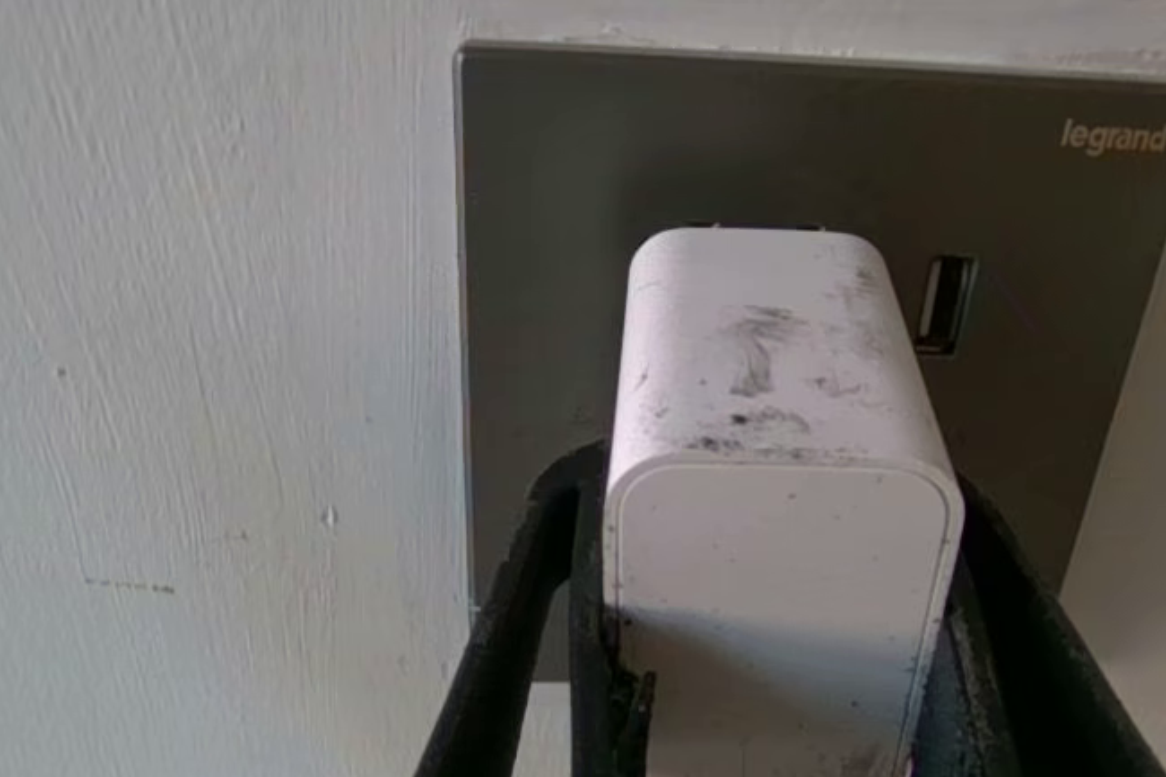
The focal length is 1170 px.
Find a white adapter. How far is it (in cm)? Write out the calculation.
Pixel: (784, 505)
Edge pixels: (606, 556), (951, 572)
Size in pixels = sqrt((951 - 606)**2 + (572 - 556)**2) = 345 px
Real size ~ 2.9 cm
Distance = focal length * real size / size in pixels = 1170 * 2.9 / 345 = 9.8 cm
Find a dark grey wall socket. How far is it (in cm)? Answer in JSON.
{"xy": [1000, 173], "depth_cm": 13.6}
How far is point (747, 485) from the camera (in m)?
0.09
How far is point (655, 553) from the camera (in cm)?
9.8
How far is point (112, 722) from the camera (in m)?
0.18
